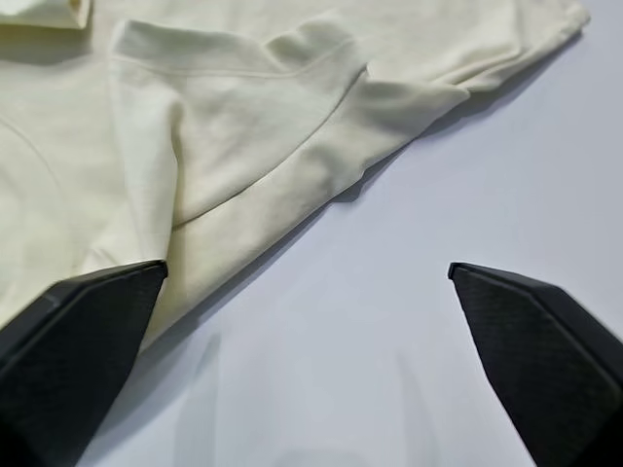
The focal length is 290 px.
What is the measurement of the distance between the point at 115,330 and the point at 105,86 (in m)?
0.141

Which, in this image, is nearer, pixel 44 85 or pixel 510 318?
pixel 510 318

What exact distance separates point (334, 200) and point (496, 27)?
0.197m

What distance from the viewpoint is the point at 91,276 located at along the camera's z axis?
7.2 centimetres

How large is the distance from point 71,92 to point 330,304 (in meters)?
0.169

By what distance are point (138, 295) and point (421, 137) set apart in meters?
0.182

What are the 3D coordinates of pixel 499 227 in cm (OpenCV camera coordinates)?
(12.0, -1.4, 18.8)

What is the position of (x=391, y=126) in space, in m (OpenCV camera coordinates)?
(0.048, -0.072, 0.175)

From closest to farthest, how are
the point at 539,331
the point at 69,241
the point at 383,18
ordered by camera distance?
the point at 539,331
the point at 69,241
the point at 383,18

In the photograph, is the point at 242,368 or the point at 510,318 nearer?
the point at 510,318

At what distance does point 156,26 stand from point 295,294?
147 millimetres

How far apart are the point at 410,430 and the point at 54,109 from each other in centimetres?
23.7

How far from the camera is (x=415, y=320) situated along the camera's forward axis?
161mm

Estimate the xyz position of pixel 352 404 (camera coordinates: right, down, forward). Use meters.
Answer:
(0.020, 0.076, 0.145)

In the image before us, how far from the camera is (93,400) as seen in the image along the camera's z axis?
6.7 cm

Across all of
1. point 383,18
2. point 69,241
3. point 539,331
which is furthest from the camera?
point 383,18

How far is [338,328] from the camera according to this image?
0.152 metres

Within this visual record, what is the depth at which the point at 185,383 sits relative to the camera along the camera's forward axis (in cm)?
13.2

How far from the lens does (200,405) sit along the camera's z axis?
0.132 metres

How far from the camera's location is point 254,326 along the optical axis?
144 mm

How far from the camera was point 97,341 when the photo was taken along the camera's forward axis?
0.068m

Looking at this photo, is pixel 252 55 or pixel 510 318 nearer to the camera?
pixel 510 318

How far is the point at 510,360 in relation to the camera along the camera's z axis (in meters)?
0.071
